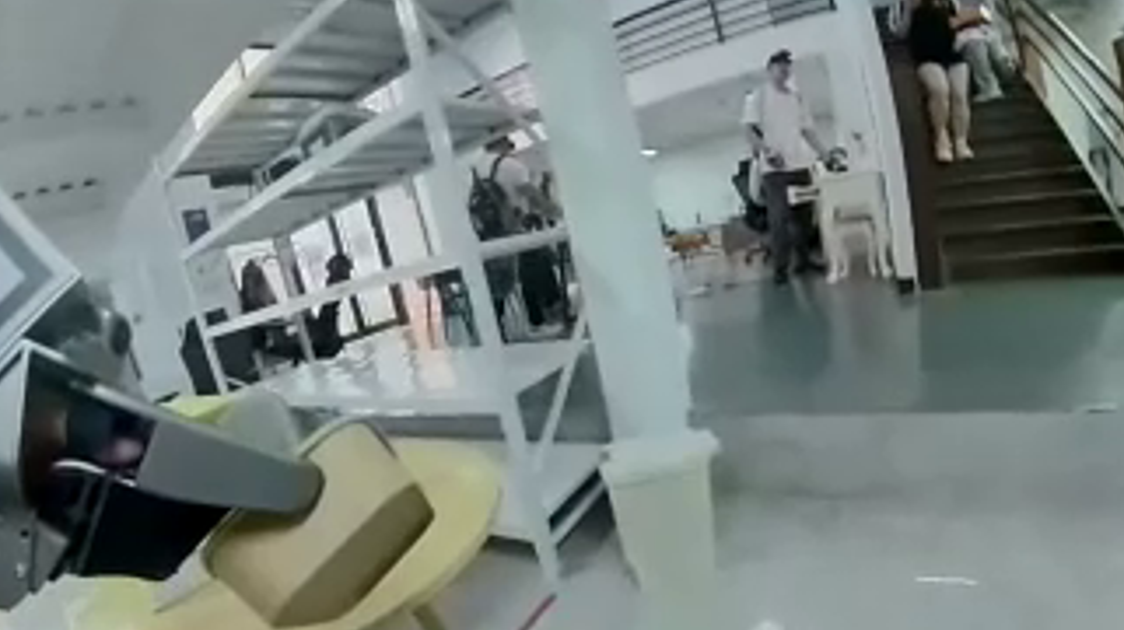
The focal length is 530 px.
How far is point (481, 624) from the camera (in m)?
1.440
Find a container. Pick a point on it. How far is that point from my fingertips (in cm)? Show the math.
Where the fingertips would meet: at (485, 625), depth ~ 10.7 cm
Container: at (337, 540), depth ~ 21.8 cm
Ahead = object depth - fingertip depth = 21.8 - 10.7 = 11.1 cm
Right of the fingertips ~ -7.1 cm
Down from the fingertips ~ 1.9 cm
Total distance = sqrt(ahead**2 + right**2 + down**2) = sqrt(11.1**2 + (-7.1)**2 + 1.9**2) = 13.3 cm
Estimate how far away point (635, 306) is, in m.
1.649
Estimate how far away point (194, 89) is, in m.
3.160
